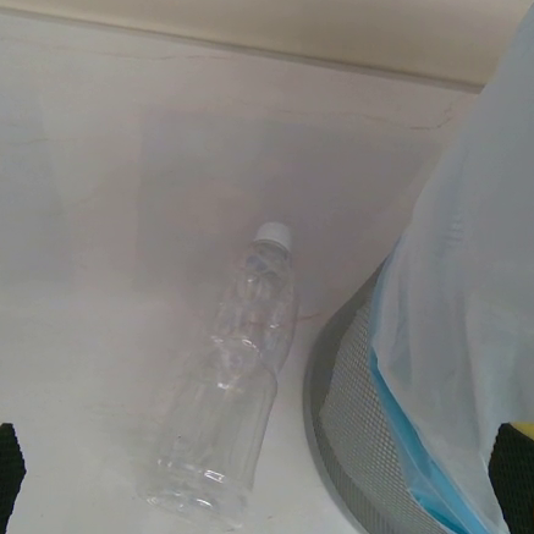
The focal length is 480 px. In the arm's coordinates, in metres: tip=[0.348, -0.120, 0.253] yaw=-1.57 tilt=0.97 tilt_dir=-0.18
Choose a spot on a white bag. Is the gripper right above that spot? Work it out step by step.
White bag: pixel (504, 313)
Going straight down, the gripper lands at: (159, 502)
Gap right in the image ~ 0.070 m
Gap up in the image ~ 0.035 m
Image right, in the arm's axes = (cos(yaw), sin(yaw)) = (cos(-1.57), sin(-1.57)) = (0.001, -1.000)
Image up, in the arm's axes = (-sin(yaw), cos(yaw)) = (1.000, 0.001)
Move = gap right * image right + gap up * image up = 0.070 * (0.001, -1.000) + 0.035 * (1.000, 0.001) = (0.035, -0.070) m
Target = tip + move = (0.348, -0.120) + (0.035, -0.070) = (0.383, -0.190) m
Distance to move = sqrt(0.035**2 + (-0.070)**2) = 0.078 m
Lined up (within 0.02 m)? 0.078 >= 0.02, so no
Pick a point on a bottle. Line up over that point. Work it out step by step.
Bottle: pixel (202, 466)
Going straight down, the gripper lands at: (159, 502)
Gap right in the image ~ 0.017 m
Gap up in the image ~ 0.015 m
Image right, in the arm's axes = (cos(yaw), sin(yaw)) = (cos(-1.57), sin(-1.57)) = (0.001, -1.000)
Image up, in the arm's axes = (-sin(yaw), cos(yaw)) = (1.000, 0.001)
Move = gap right * image right + gap up * image up = 0.017 * (0.001, -1.000) + 0.015 * (1.000, 0.001) = (0.015, -0.017) m
Target = tip + move = (0.348, -0.120) + (0.015, -0.017) = (0.363, -0.137) m
Distance to move = sqrt(0.015**2 + (-0.017)**2) = 0.023 m
Lined up before the move (within 0.02 m)? 0.023 >= 0.02, so no
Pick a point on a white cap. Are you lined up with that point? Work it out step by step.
White cap: pixel (270, 232)
Going straight down, the gripper lands at: (159, 502)
Gap right in the image ~ 0.065 m
Gap up in the image ~ 0.181 m
Image right, in the arm's axes = (cos(yaw), sin(yaw)) = (cos(-1.57), sin(-1.57)) = (0.001, -1.000)
Image up, in the arm's axes = (-sin(yaw), cos(yaw)) = (1.000, 0.001)
Move = gap right * image right + gap up * image up = 0.065 * (0.001, -1.000) + 0.181 * (1.000, 0.001) = (0.181, -0.065) m
Target = tip + move = (0.348, -0.120) + (0.181, -0.065) = (0.529, -0.185) m
Distance to move = sqrt(0.181**2 + (-0.065)**2) = 0.192 m
Lined up (within 0.02 m)? 0.192 >= 0.02, so no
